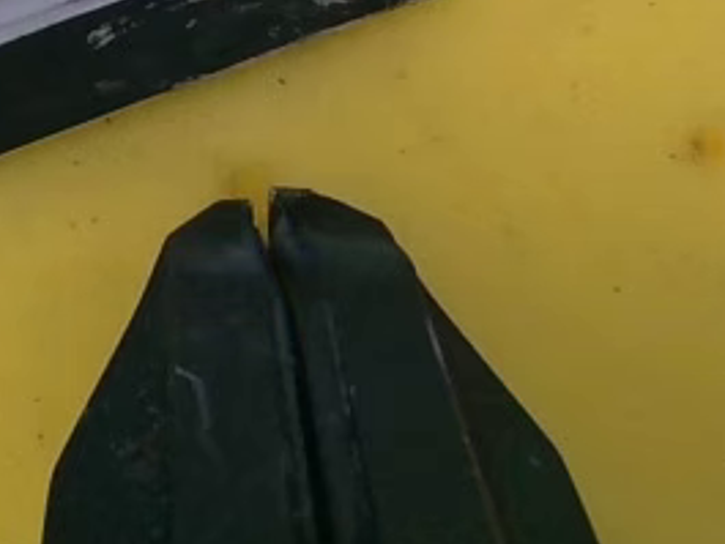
How far is the point at (181,198) from where the picture was taken? Tell me briefly.
The point at (181,198) is at a depth of 4.1 in.
How far into the scene is the point at (212,329), counting from the camera? Answer in a sentence.
Relative to the camera, the point at (212,329) sits at a depth of 3.0 in.
In this picture, how far from the camera is the point at (660,45)? Answer in a sentence.
From where the picture was taken, the point at (660,45) is about 4.4 in away.
The point at (362,531) and the point at (556,138): which is further from the camera? Answer in a sentence.
In this photo, of the point at (362,531) and the point at (556,138), the more distant one is the point at (556,138).
For this image, determine the depth of the point at (228,403). Answer in a sentence.
From the look of it, the point at (228,403) is 2.8 in from the camera.
How far back from the lens is the point at (562,255)? Answer in a sentence.
The picture puts the point at (562,255) at a depth of 4.1 in.
how far is it the point at (362,531) to the point at (228,403)
Answer in a sentence.
As the crow flies, the point at (362,531) to the point at (228,403) is 0.5 in.
Give me the direct distance from the point at (181,198) to the point at (556,138). Answer in a sentence.
In the real scene, the point at (181,198) and the point at (556,138) are separated by 1.5 in, point to point.
